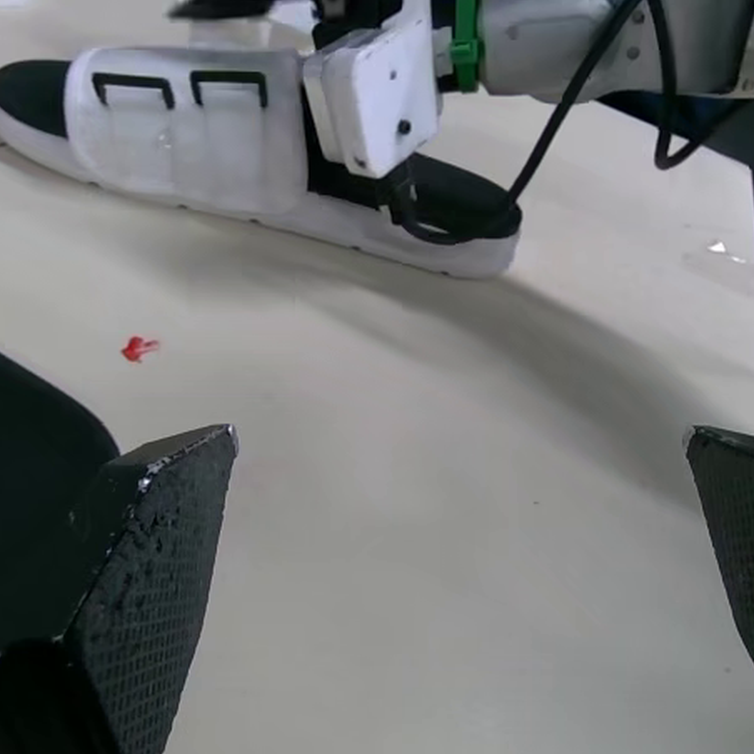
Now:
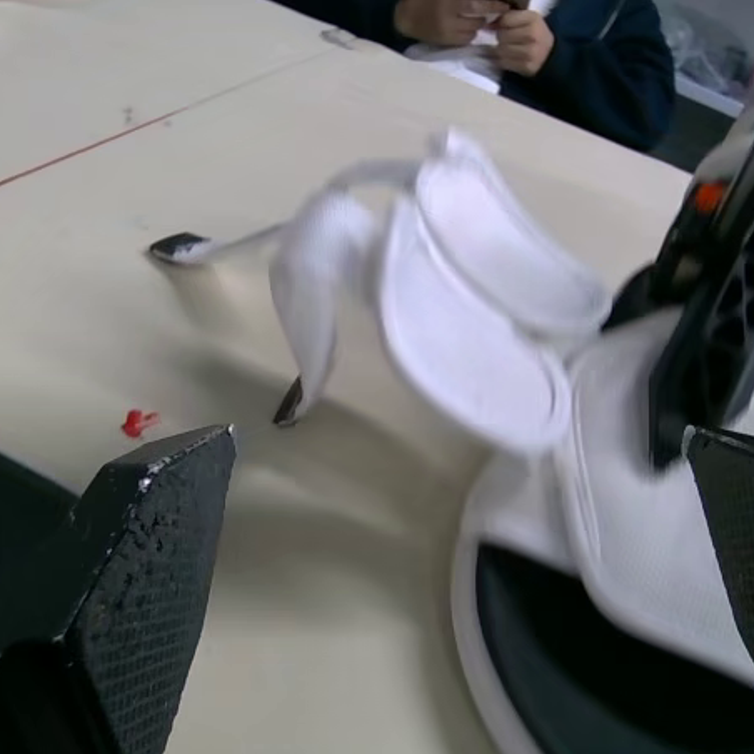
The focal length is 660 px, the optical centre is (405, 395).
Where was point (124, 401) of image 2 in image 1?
[123, 328]
